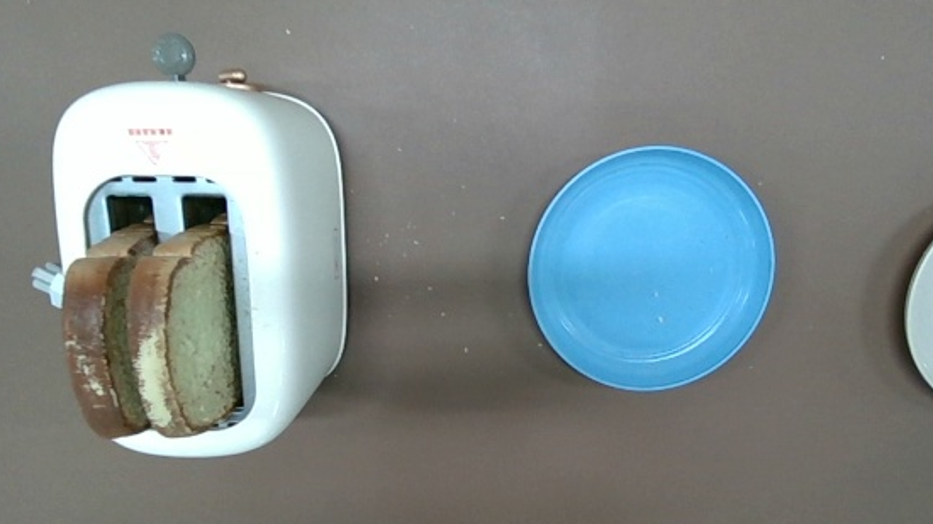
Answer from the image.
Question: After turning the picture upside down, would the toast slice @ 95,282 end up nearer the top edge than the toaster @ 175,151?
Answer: yes

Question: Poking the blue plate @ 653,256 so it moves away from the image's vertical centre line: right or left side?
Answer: left

